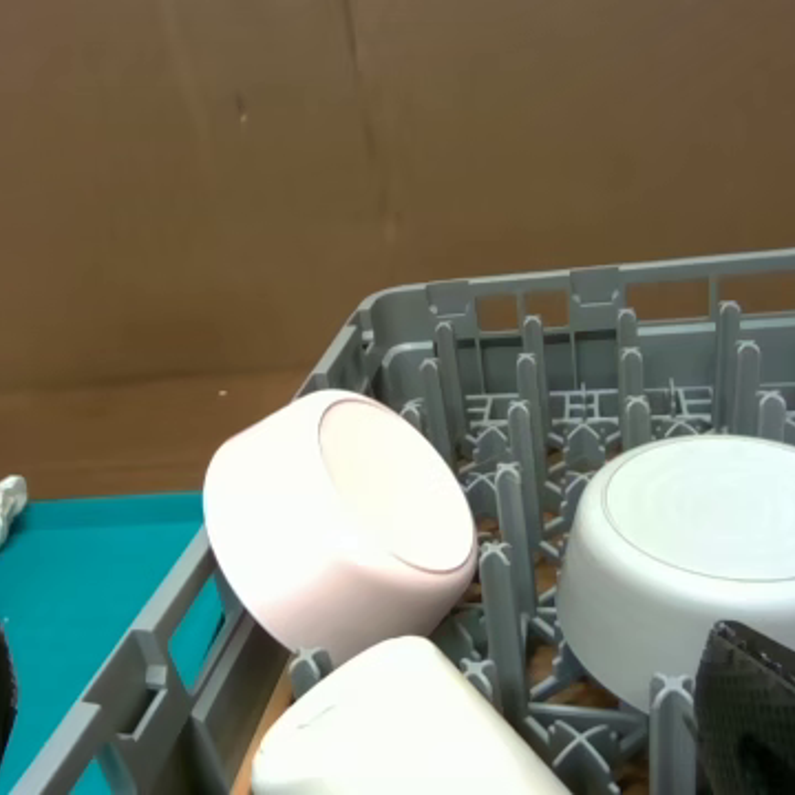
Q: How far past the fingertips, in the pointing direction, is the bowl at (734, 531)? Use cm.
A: ~11.7 cm
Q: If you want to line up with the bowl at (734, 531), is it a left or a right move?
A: right
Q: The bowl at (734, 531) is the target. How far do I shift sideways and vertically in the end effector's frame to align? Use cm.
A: 12.1 cm to the right, 6.2 cm down
